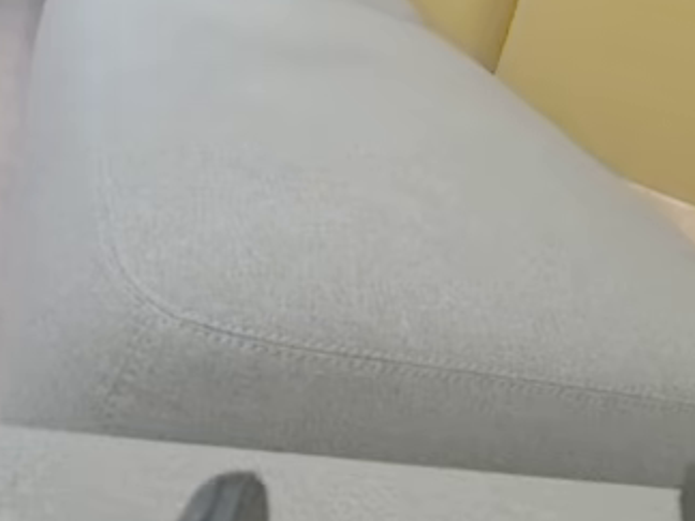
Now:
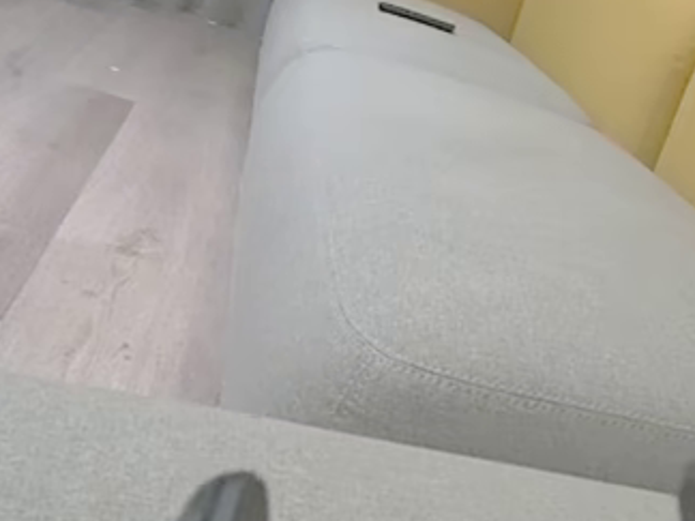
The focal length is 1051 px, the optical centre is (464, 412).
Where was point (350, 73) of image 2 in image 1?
out of view
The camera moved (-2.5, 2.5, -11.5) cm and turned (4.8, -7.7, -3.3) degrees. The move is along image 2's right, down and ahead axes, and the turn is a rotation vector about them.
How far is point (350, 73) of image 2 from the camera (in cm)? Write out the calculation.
Same point in image 1: out of view, so can't triangulate
Depth by eye ~ 135.8 cm
